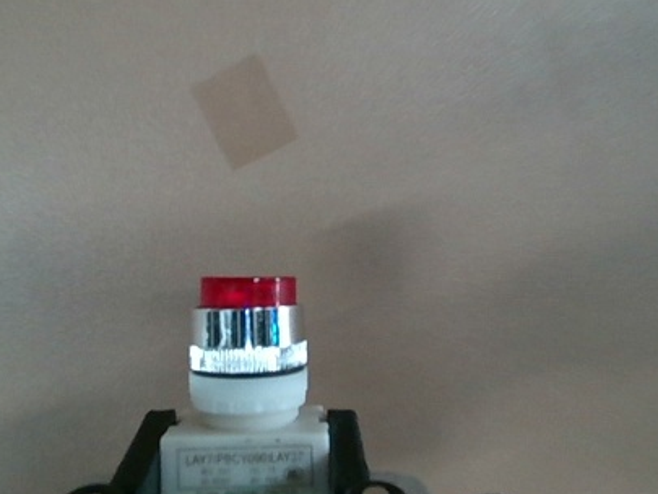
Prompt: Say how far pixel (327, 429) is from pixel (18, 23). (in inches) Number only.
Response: 5.9

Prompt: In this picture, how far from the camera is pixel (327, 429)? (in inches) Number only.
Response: 5.8

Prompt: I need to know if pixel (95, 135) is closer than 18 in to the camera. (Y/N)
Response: Y.

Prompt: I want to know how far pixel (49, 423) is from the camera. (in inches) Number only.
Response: 8.1

